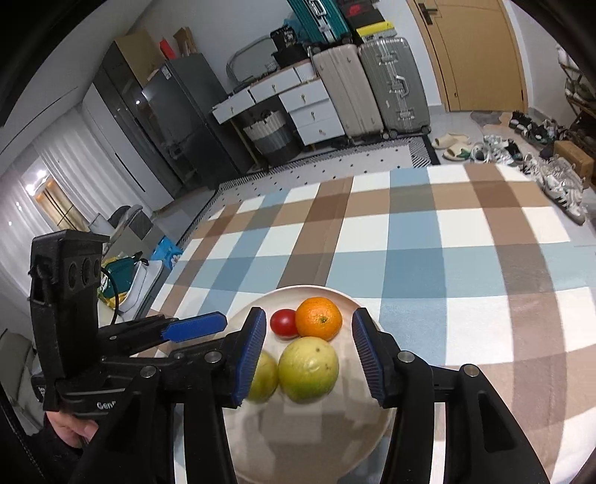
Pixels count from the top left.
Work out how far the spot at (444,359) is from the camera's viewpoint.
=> Approximately 15.1 cm
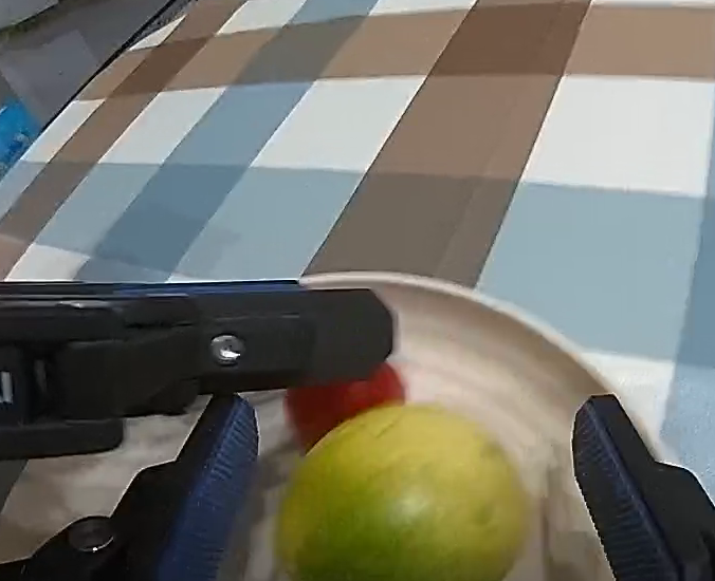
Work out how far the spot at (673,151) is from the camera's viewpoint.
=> Approximately 20.3 cm
